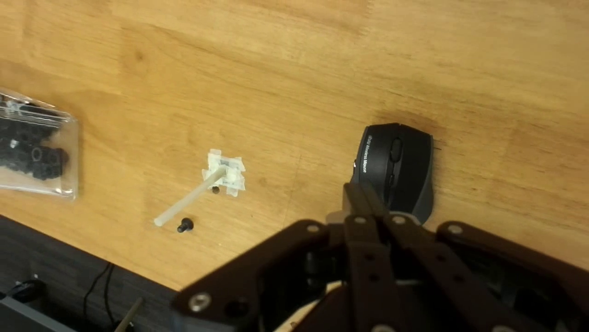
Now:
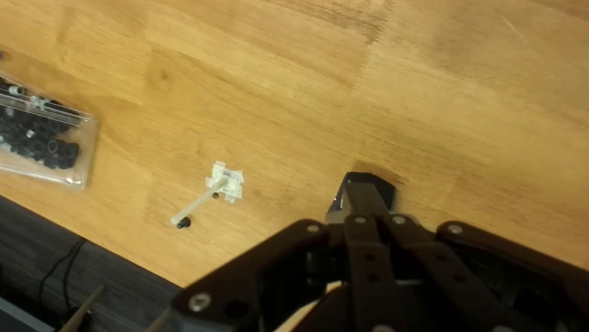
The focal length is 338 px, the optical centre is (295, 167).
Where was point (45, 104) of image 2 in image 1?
[21, 107]
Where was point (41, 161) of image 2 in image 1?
[31, 173]
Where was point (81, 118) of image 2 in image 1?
[60, 118]
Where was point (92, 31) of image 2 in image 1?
[57, 18]
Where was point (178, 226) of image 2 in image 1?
[179, 229]
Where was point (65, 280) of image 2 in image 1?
[105, 294]
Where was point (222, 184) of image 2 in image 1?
[220, 176]
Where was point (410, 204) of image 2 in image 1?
[451, 174]
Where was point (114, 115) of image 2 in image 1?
[94, 111]
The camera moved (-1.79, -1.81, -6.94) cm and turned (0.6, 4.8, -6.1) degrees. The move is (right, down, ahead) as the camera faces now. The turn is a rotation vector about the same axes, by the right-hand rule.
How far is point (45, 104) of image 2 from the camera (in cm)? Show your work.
Same point in image 1: (21, 107)
Lens distortion: small
Corrected for the turn = (21, 107) rotated by (-0.6, -4.8, 6.1) degrees = (-20, 74)
Shift in x = -20 - 45 = -65 px
Pixels from centre = -20 - 295 = -315 px
Depth = (focal length * move right - pixels from centre * move ahead) / shift = (338 * (-1.79) - (-315) * (-6.94)) / (-65) = (-605.02 - 2186.1) / (-65) = -2791.12 / (-65) = 42.9 cm
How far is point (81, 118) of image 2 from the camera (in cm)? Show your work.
Same point in image 1: (60, 118)
Lens distortion: small
Corrected for the turn = (60, 118) rotated by (-0.6, -4.8, 6.1) degrees = (23, 91)
Shift in x = 23 - 81 = -58 px
Pixels from centre = 23 - 295 = -272 px
Depth = (focal length * move right - pixels from centre * move ahead) / shift = (338 * (-1.79) - (-272) * (-6.94)) / (-58) = (-605.02 - 1887.68) / (-58) = -2492.7 / (-58) = 43.0 cm
